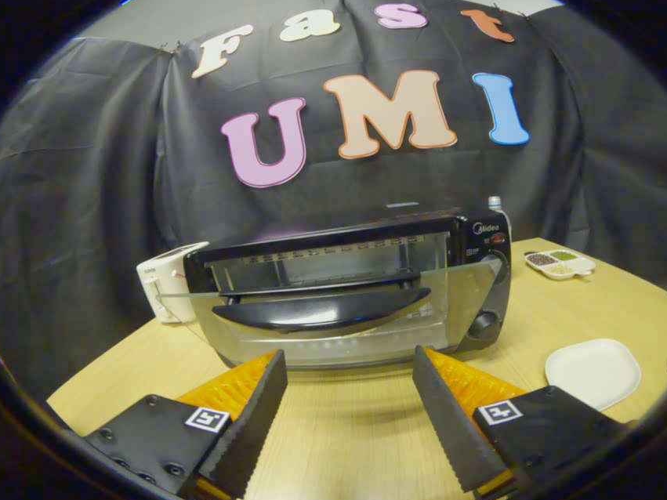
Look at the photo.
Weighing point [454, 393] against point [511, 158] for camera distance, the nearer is point [454, 393].
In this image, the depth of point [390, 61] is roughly 57cm.
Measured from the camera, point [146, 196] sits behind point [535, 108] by 25cm.
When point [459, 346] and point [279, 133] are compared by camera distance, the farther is point [279, 133].
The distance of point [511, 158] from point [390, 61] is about 52cm.
